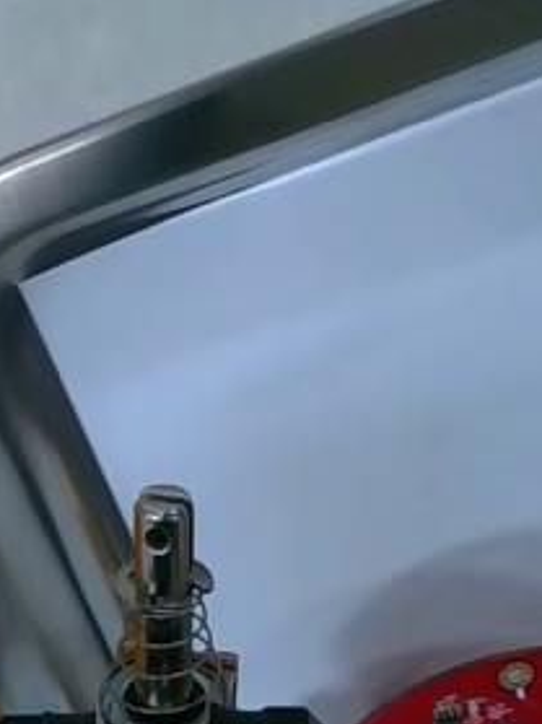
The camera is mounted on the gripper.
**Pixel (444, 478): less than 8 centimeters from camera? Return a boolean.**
False

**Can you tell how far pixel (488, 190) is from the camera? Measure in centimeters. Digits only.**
18.0

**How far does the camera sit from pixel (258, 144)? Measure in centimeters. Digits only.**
14.5

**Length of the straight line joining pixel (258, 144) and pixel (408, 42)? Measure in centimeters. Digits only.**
2.5

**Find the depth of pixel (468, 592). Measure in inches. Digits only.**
8.0

